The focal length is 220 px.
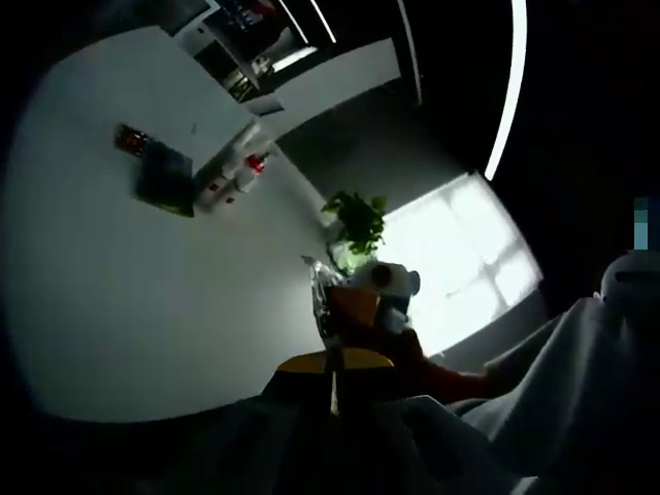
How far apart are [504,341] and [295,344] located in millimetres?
2651

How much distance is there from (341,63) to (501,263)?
126.73 inches

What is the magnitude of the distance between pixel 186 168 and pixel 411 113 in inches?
145.69

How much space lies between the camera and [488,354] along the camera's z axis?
1839 millimetres

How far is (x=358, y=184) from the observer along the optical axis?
296.0 centimetres

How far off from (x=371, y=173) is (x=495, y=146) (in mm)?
1734

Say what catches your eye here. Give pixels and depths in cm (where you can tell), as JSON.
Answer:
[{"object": "bright window", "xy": [459, 258]}, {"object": "potted plant", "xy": [358, 219], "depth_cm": 117.9}, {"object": "broad white table", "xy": [124, 299]}]

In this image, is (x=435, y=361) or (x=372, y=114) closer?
(x=435, y=361)

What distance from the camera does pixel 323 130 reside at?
3.35 meters

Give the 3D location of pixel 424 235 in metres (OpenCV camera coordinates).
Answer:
(1.123, -0.147, 2.562)

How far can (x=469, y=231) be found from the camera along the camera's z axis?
2362 millimetres

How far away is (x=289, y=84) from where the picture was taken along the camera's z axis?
214.0 cm

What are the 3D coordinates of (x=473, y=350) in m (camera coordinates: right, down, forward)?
(1.601, 1.174, 1.930)

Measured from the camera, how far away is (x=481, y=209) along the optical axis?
2366mm

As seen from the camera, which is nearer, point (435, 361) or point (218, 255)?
point (218, 255)

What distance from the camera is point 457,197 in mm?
2524

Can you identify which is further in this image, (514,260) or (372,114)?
(372,114)

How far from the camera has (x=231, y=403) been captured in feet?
0.68
